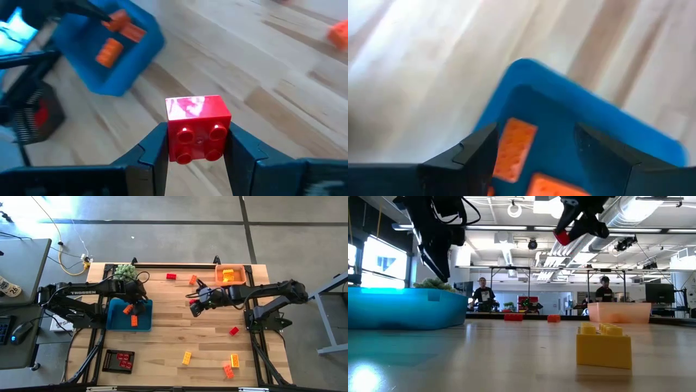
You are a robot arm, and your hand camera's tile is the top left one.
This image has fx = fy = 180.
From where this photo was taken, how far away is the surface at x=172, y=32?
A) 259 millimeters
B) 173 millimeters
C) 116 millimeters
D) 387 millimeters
D)
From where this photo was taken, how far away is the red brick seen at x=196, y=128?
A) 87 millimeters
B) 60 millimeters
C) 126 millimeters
A)
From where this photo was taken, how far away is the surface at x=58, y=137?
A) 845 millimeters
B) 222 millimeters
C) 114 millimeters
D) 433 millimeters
D)
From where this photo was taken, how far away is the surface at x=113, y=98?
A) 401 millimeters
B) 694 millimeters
A)
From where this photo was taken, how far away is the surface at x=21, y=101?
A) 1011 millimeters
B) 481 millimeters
B)
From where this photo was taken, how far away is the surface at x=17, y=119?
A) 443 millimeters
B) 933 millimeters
A)
